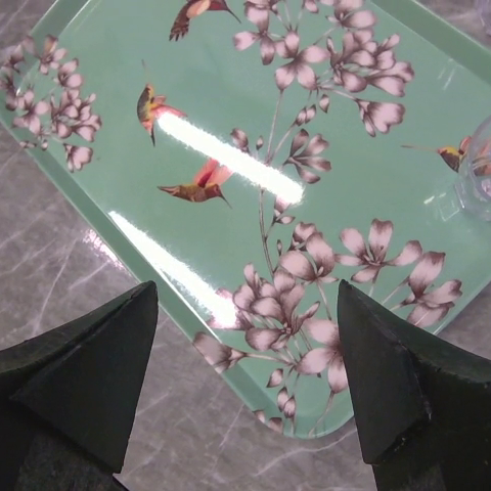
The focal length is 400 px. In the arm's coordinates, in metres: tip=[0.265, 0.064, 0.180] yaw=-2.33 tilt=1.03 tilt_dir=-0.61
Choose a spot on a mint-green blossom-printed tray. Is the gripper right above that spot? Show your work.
Mint-green blossom-printed tray: pixel (234, 153)
Where the gripper would land: (307, 295)
Offset right in the image: about -0.058 m
Offset up in the image: about 0.118 m
Image right, in the arm's axes = (cos(yaw), sin(yaw)) = (cos(-2.33), sin(-2.33)) = (-0.688, -0.725)
Image up, in the arm's axes = (-sin(yaw), cos(yaw)) = (0.725, -0.688)
Move = offset right * image right + offset up * image up = -0.058 * (-0.688, -0.725) + 0.118 * (0.725, -0.688) = (0.125, -0.039) m
Target = tip + move = (0.265, 0.064) + (0.125, -0.039) = (0.390, 0.025) m
Length of the move = sqrt(0.125^2 + (-0.039)^2) = 0.131 m
Lined up (within 0.02 m)? 0.131 >= 0.02, so no
